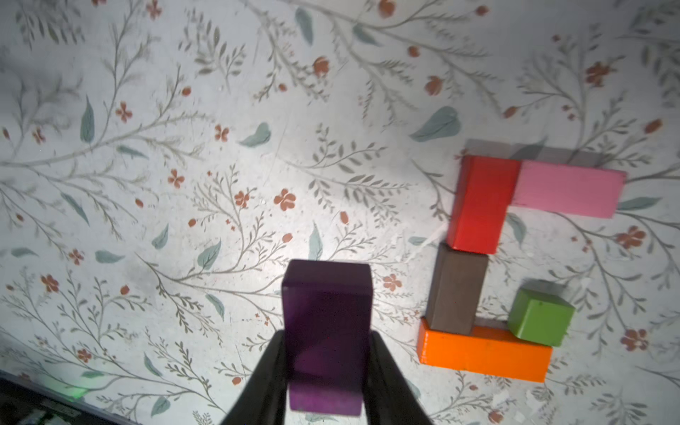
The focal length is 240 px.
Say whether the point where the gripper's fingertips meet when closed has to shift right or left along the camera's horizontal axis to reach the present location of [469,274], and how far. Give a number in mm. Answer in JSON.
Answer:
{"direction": "right", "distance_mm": 98}

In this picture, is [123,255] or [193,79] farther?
[123,255]

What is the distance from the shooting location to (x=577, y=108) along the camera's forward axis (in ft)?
0.505

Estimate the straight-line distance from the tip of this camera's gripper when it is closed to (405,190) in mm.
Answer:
117

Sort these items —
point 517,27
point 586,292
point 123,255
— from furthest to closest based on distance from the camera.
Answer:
point 123,255
point 586,292
point 517,27

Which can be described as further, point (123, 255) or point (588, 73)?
point (123, 255)

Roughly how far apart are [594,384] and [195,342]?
1.114ft

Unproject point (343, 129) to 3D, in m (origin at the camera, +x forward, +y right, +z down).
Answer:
(0.173, 0.009, -0.053)

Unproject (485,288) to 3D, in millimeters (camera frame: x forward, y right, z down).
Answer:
(185, 121, 58)

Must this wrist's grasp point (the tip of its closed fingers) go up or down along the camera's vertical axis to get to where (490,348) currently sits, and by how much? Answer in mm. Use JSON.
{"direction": "down", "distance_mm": 47}

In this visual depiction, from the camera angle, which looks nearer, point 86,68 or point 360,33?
point 360,33

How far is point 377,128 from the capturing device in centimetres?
17.0

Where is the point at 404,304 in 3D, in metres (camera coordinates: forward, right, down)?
(0.195, 0.061, 0.073)

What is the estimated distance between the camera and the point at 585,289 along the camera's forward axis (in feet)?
0.577

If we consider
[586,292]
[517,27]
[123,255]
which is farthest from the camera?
[123,255]

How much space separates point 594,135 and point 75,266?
0.430 m

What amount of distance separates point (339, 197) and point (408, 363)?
147 millimetres

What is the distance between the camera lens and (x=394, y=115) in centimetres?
16.7

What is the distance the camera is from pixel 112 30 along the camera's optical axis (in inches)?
7.00

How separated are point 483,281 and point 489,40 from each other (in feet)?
0.491

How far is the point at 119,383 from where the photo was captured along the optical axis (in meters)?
0.247

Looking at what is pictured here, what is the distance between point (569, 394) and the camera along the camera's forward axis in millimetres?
194

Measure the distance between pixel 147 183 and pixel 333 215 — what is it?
15.7 centimetres

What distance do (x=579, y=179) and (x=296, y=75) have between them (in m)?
0.194

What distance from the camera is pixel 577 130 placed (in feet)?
0.514

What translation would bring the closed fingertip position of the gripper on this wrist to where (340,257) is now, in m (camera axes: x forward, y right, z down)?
(0.097, 0.008, -0.014)

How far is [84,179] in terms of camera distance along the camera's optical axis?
0.205 meters
